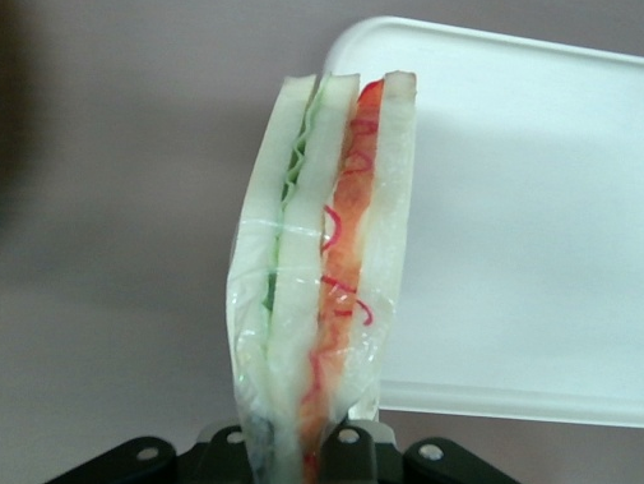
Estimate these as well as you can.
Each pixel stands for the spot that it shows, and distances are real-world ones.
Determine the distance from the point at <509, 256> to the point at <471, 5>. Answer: 160mm.
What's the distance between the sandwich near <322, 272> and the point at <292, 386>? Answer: 30mm.
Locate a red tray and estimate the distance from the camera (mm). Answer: No red tray in view, so I can't say.
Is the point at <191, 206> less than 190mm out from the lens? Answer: No.
